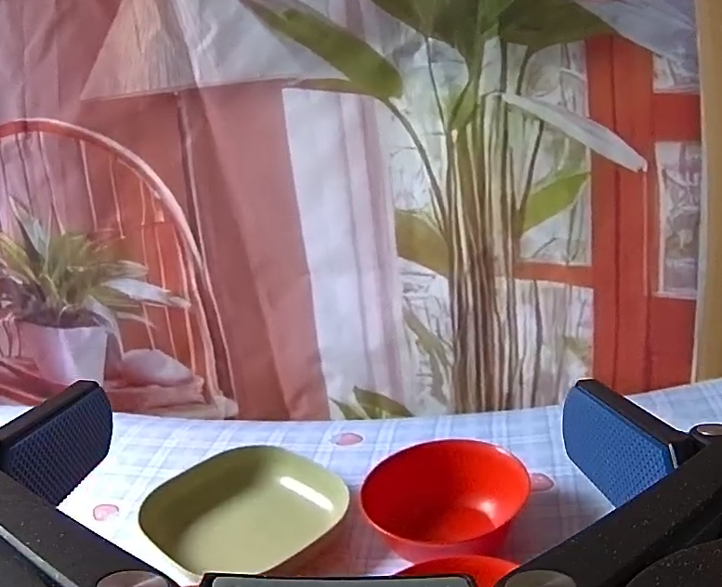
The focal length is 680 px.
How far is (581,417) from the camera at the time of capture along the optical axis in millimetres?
125

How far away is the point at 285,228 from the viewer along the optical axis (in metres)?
0.710

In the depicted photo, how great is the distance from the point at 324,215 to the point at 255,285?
0.380ft

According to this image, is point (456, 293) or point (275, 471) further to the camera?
point (456, 293)

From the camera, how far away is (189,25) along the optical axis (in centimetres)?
63.8

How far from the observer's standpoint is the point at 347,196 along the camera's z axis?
68.2 centimetres

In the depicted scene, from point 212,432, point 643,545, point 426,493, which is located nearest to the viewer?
point 643,545

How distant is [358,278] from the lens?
0.717 meters

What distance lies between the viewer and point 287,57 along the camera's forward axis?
63.5cm

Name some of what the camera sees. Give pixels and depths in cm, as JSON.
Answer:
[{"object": "green square plate", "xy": [244, 507], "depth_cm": 55.8}, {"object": "red bowl", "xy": [446, 494], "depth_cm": 52.7}]

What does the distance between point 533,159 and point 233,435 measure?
39.2 cm

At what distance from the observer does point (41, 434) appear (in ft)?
0.340

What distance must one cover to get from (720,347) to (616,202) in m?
0.196

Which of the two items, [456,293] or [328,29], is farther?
[456,293]

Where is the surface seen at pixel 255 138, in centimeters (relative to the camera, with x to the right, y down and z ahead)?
(-10.4, -15.3, 67.5)

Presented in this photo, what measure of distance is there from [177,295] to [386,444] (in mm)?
298

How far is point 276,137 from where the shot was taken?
670 mm

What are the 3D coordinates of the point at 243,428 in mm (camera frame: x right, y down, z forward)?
(-117, 138, 689)
